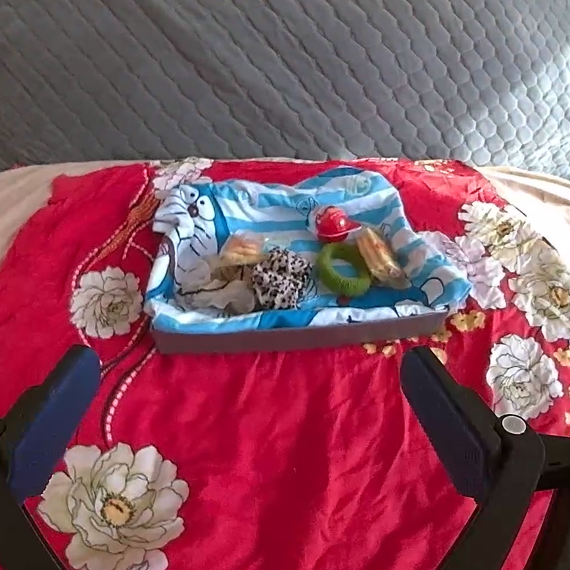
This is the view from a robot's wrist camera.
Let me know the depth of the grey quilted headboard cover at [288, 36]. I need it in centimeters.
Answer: 58.8 cm.
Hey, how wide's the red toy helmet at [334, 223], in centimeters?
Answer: 4.6 cm.
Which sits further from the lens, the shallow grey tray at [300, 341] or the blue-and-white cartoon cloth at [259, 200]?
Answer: The blue-and-white cartoon cloth.
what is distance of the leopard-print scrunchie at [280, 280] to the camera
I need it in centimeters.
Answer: 34.2 cm.
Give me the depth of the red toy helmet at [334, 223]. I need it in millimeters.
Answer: 434 mm.
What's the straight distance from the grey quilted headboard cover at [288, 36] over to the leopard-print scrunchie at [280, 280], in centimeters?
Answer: 48.6 cm.
